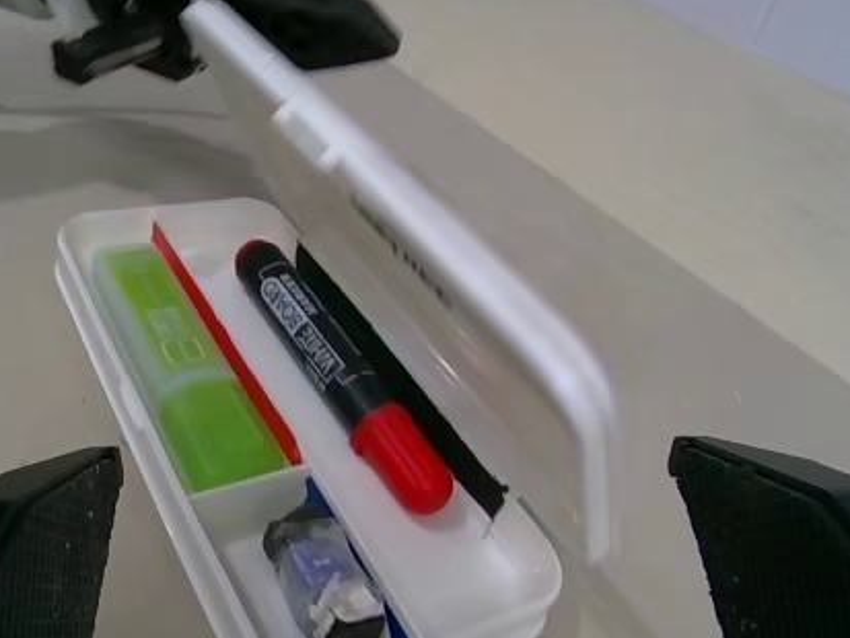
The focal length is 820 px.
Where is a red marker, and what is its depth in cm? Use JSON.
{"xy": [390, 439], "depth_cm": 25.7}
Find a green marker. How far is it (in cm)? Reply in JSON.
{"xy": [219, 443], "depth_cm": 24.2}
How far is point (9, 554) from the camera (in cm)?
7.0
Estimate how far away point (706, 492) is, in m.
0.094
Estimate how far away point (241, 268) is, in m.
0.313
